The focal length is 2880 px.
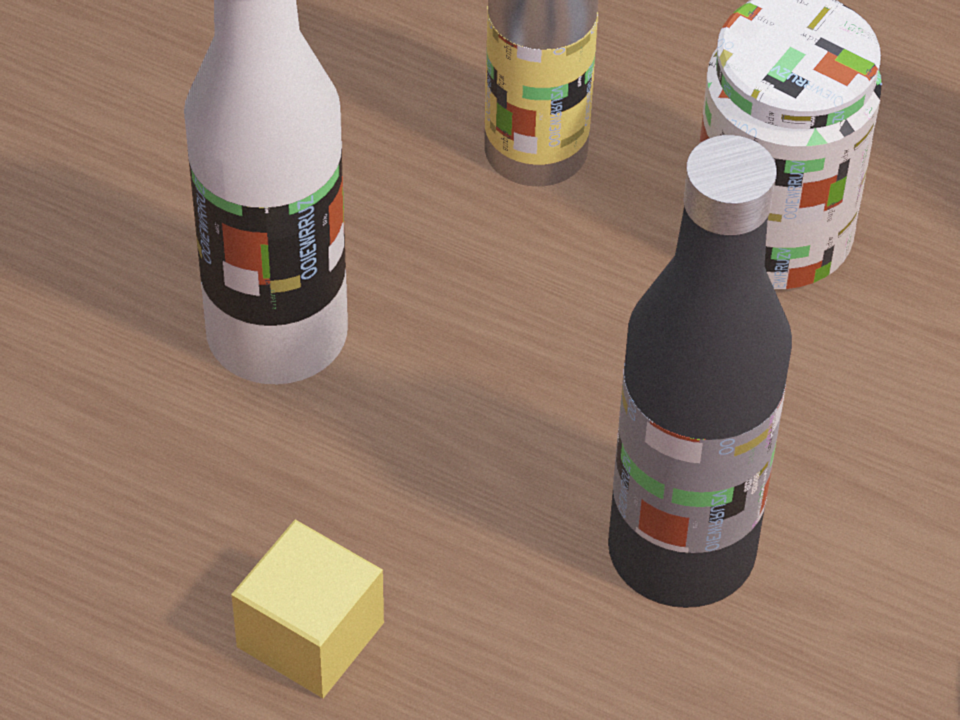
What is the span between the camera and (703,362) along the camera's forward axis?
1.019 meters

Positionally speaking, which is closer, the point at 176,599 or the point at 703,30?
the point at 176,599

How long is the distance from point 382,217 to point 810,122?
0.208m

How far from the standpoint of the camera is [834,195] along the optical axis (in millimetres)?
1186

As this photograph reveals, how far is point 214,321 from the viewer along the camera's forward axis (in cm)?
118.6

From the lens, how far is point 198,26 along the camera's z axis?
1.323m

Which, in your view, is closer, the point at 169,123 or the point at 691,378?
the point at 691,378

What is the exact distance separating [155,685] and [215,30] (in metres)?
0.254

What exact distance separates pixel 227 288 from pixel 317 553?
0.123 metres

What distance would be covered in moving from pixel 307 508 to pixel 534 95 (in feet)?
0.668

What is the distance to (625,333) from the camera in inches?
48.03

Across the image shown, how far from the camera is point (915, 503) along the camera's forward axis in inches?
46.06

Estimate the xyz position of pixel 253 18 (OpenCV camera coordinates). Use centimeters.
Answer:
(-8.2, -12.4, 104.7)

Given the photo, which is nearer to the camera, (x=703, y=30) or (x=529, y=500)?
(x=529, y=500)

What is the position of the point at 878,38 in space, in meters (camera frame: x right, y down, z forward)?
(0.183, -0.148, 1.325)

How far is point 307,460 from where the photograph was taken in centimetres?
117.8

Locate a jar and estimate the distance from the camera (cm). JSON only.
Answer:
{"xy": [804, 120], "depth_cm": 114.6}

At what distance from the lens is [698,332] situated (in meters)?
1.013
